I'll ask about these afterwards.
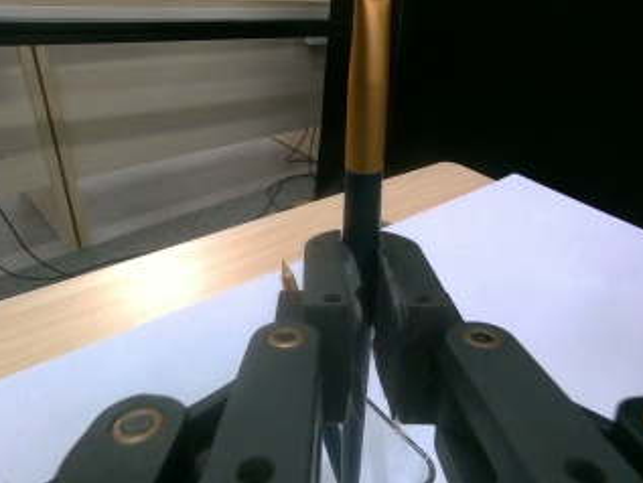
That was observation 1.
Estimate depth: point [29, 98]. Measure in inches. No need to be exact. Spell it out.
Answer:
forty-four inches
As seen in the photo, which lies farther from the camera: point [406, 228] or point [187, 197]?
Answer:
point [187, 197]
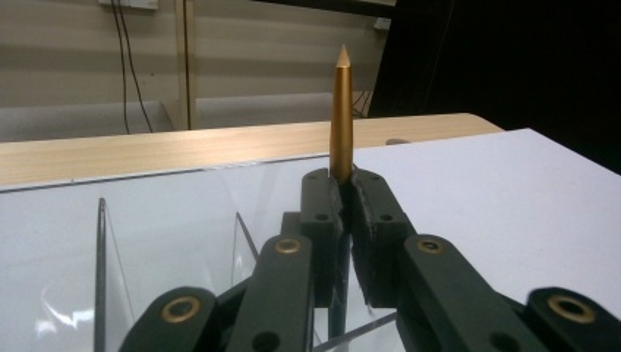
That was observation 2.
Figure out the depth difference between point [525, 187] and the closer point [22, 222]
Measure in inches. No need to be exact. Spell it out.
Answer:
six inches
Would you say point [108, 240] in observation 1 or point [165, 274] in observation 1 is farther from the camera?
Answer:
point [108, 240] in observation 1
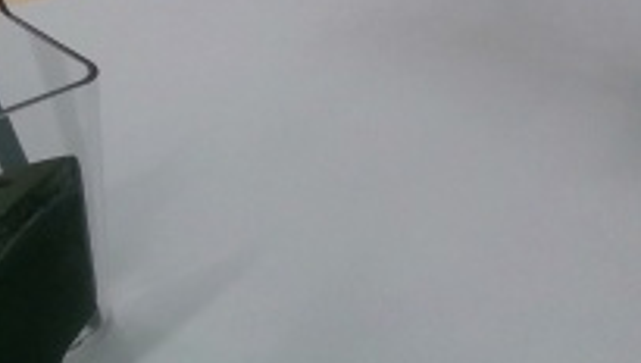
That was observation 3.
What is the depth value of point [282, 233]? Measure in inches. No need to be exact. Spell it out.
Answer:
ten inches
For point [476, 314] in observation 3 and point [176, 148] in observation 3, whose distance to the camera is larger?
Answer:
point [176, 148] in observation 3
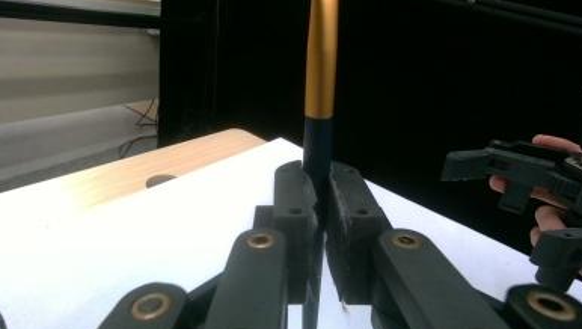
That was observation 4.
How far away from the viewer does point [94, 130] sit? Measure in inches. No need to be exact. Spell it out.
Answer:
sixty-nine inches
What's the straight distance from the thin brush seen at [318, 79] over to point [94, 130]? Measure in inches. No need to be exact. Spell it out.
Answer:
seventy-nine inches
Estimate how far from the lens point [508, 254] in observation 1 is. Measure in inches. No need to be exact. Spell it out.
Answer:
seventeen inches
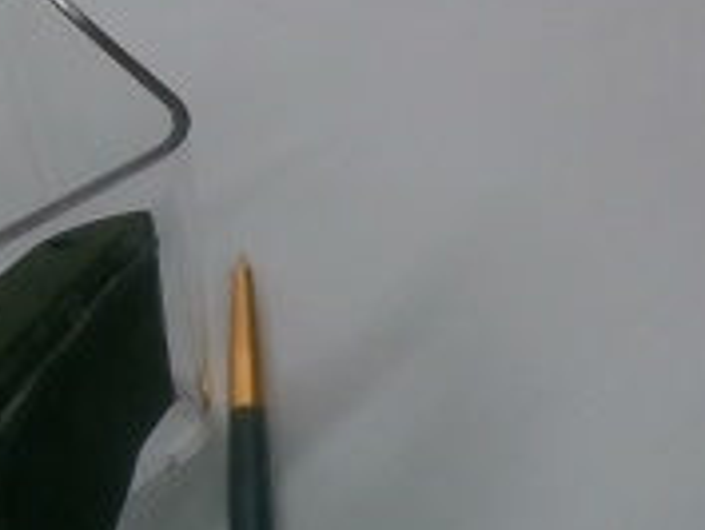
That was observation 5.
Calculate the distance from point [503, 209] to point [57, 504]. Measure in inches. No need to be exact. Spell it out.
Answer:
six inches
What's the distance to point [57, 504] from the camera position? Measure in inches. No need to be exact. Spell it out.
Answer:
three inches
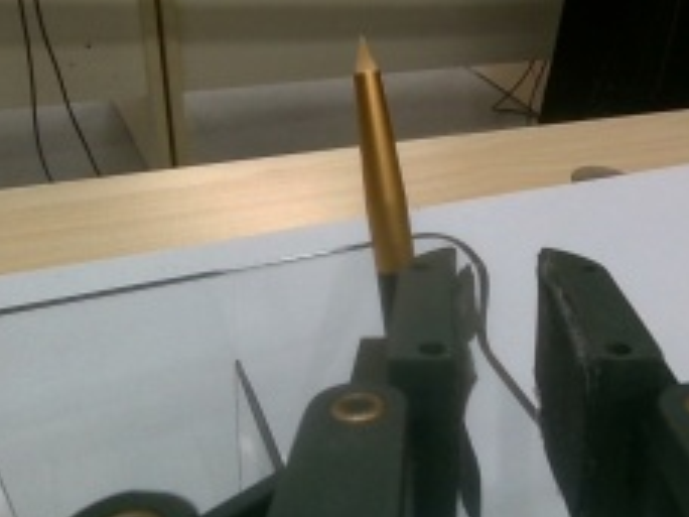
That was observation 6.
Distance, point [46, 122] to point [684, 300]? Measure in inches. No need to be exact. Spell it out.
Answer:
fifty-one inches
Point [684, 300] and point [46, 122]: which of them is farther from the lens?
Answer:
point [46, 122]
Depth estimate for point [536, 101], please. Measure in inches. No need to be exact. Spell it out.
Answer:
seventy-nine inches
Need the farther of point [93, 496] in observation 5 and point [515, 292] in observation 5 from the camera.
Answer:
point [515, 292] in observation 5
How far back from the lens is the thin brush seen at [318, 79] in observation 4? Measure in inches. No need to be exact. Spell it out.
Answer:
three inches
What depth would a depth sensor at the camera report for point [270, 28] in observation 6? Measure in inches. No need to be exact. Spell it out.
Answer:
fifty-six inches
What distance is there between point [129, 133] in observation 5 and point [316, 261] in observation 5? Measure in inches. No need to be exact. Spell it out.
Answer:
four inches
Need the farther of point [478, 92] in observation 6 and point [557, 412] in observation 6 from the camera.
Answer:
point [478, 92] in observation 6
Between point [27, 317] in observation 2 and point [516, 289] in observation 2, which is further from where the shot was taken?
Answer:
point [516, 289] in observation 2
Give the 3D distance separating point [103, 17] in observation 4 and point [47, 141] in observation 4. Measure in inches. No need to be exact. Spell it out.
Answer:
thirty-five inches
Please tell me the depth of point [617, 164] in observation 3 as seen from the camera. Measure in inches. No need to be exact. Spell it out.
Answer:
twelve inches
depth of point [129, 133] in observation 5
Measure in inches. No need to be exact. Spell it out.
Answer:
five inches
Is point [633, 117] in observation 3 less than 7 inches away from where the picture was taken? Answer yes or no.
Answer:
no
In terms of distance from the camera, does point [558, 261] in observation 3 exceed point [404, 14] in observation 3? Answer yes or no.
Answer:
no
